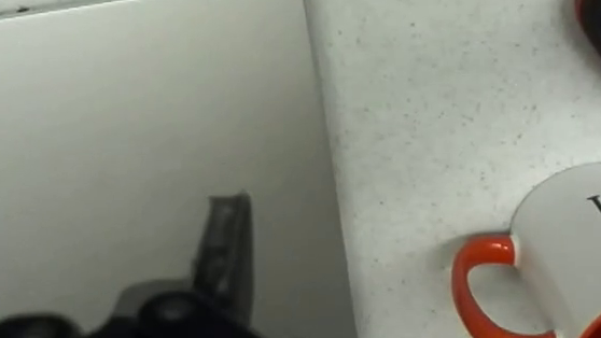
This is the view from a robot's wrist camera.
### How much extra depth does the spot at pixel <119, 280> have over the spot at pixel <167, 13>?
About 6.9cm

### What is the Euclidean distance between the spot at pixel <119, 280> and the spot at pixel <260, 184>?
About 9.2cm

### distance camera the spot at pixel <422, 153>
About 39.1cm

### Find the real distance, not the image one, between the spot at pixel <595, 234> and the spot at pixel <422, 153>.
About 8.8cm

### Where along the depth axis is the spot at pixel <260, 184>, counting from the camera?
About 38.3cm

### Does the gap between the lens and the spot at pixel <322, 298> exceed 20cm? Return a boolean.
True

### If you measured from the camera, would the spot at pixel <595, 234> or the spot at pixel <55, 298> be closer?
The spot at pixel <595, 234>

